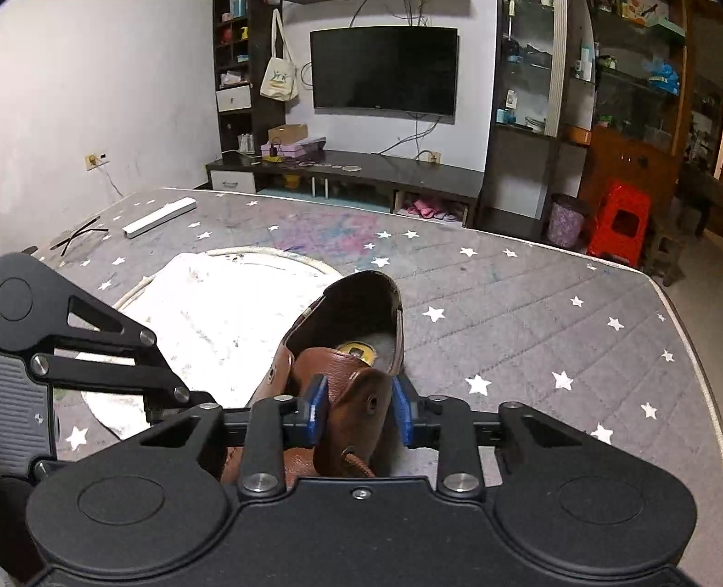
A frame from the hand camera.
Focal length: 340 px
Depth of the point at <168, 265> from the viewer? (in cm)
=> About 43.3 cm.
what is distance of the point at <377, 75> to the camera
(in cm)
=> The camera is 197.3 cm from the point at <377, 75>.
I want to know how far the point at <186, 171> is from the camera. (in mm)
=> Close to 2143 mm.
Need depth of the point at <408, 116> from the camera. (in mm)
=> Somewhere near 2096 mm.
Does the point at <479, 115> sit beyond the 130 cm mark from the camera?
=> yes
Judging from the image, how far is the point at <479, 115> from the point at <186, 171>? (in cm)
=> Approximately 205.3 cm.
